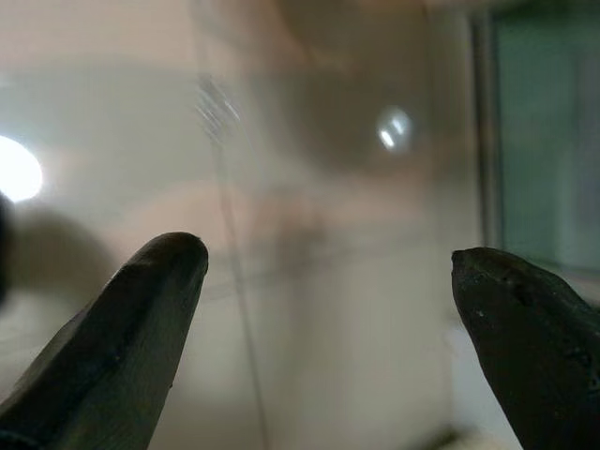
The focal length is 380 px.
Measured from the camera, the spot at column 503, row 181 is 36.8 inches away.
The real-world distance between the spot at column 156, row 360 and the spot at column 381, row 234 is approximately 31.6 inches.
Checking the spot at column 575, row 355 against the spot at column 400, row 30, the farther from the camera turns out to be the spot at column 400, row 30.
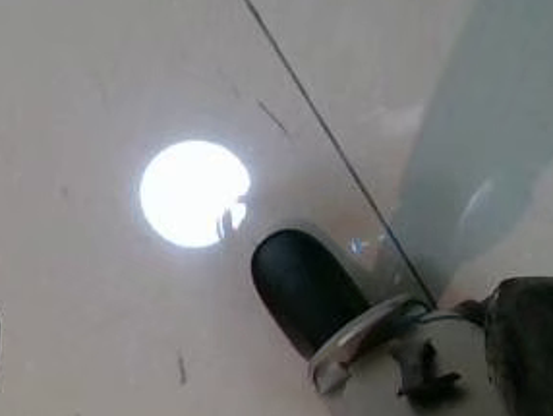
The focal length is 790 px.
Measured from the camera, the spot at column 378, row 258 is 25.5 inches away.
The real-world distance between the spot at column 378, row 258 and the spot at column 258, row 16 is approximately 8.5 inches.
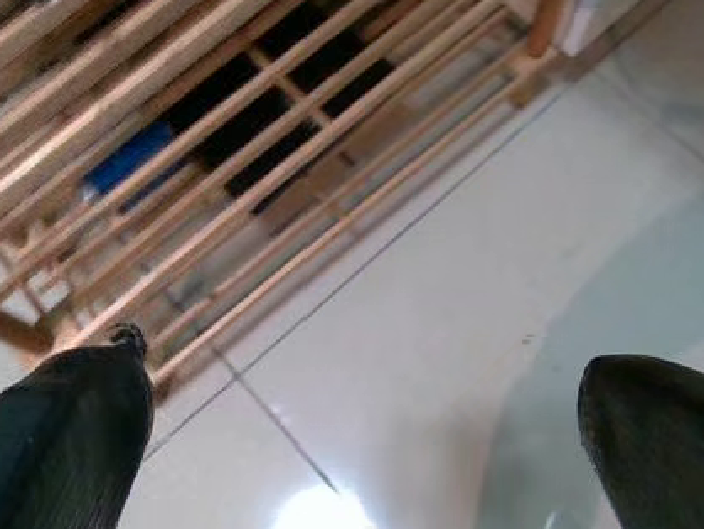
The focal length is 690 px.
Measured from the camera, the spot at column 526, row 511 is 27.4 inches away.
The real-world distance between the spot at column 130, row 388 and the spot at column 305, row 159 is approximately 19.7 inches.
